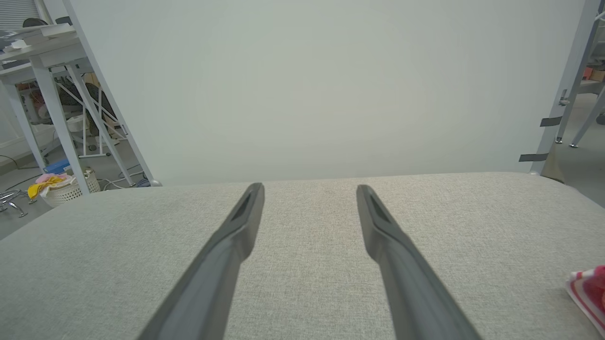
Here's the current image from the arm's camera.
basket pixel:
(61, 189)
farther from lens, the surface at (339, 24) or the surface at (100, 58):
The surface at (100, 58)
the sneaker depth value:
Sneaker not found
